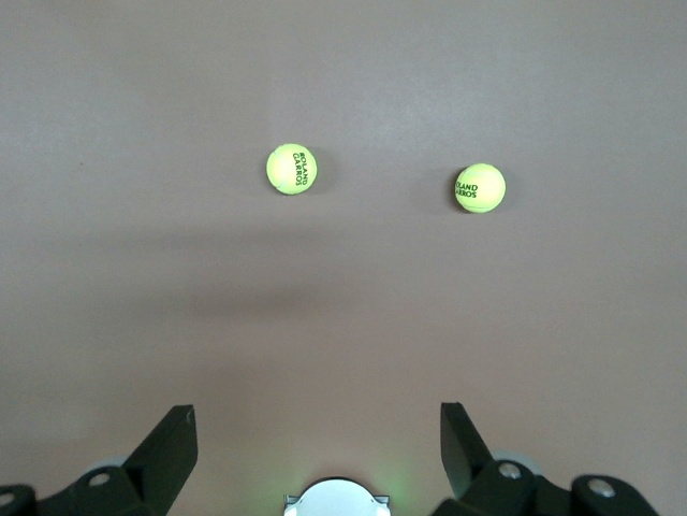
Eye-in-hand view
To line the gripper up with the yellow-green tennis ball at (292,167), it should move 2in to the left and 5in up.
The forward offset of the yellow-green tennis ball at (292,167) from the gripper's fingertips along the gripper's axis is 16in.
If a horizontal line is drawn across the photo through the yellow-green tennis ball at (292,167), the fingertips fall below it.
